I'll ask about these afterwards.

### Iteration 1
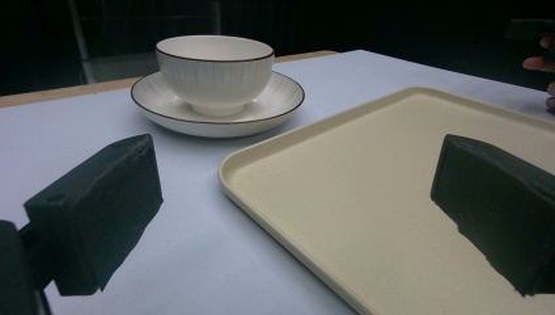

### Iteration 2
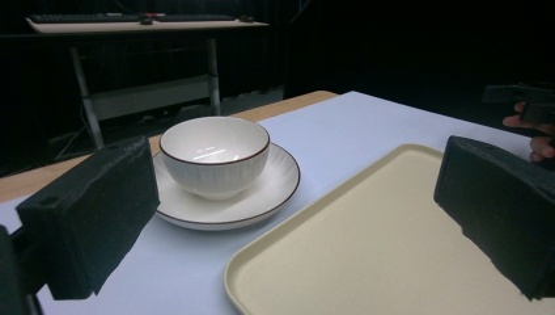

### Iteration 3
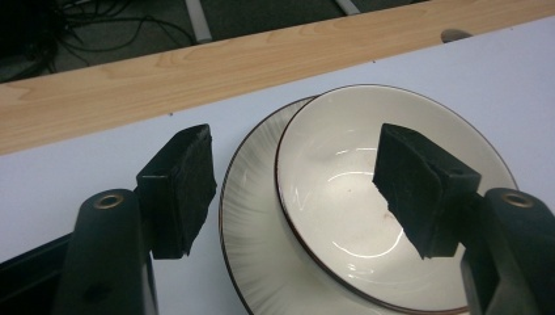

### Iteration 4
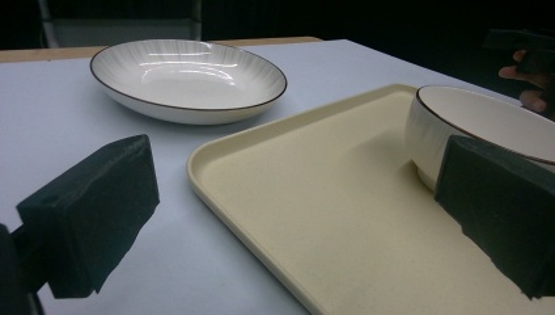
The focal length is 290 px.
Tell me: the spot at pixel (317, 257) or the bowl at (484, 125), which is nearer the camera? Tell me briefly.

The spot at pixel (317, 257) is closest.

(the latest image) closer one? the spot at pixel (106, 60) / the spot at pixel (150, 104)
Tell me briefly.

The nearer one is the spot at pixel (150, 104).

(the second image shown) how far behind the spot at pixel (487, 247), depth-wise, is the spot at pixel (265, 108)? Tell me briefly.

It's 58.8 cm farther away.

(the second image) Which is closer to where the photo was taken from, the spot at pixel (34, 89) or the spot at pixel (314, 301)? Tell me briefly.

The spot at pixel (314, 301) is closer.

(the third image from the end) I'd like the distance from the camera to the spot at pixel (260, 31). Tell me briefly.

It's roughly 136.6 cm from the lens.

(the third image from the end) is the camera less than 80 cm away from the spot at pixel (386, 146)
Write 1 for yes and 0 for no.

1

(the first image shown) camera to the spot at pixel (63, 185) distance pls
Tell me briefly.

That's 5.5 cm.

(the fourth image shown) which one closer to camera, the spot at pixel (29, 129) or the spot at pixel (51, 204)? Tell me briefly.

That would be the spot at pixel (51, 204).

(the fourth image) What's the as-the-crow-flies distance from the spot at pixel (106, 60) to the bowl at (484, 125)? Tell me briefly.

The distance is about 35.2 cm.

